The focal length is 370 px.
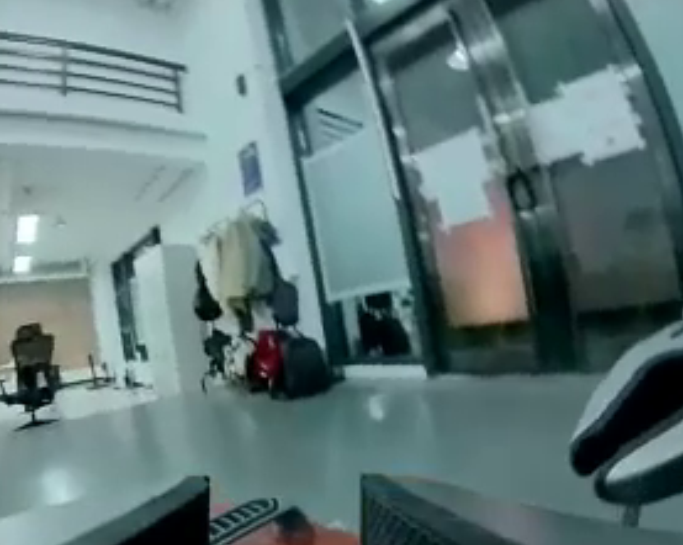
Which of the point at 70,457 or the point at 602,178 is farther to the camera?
the point at 602,178

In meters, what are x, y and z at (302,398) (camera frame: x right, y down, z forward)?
(-0.271, 0.908, 2.572)

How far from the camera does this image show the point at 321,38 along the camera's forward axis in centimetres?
325.1

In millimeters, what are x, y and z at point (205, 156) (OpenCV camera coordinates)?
(-1470, -1309, 3860)

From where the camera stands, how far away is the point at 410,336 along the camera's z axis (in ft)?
9.241

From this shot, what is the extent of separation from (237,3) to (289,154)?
179.4 cm

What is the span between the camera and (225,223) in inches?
123.91

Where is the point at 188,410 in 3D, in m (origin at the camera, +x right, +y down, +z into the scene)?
(-1.153, 1.062, 2.564)

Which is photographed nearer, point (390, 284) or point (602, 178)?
point (602, 178)

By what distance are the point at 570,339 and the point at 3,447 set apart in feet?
12.126

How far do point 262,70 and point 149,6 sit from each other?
239.3cm

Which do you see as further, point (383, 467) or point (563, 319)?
point (563, 319)

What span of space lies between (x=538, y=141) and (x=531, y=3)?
0.909 meters

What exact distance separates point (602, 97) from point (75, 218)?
6.160m

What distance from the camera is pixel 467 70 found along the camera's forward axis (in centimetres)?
235.5

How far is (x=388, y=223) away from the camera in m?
2.873

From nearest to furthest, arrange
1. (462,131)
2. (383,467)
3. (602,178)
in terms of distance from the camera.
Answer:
(383,467), (602,178), (462,131)

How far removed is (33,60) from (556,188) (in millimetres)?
4666

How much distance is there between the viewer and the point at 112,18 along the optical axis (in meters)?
3.472

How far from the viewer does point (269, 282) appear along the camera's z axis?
2797 mm

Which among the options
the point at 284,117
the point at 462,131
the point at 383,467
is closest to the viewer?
the point at 383,467

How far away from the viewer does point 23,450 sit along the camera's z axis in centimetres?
168.6

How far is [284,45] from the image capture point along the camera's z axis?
3517 millimetres
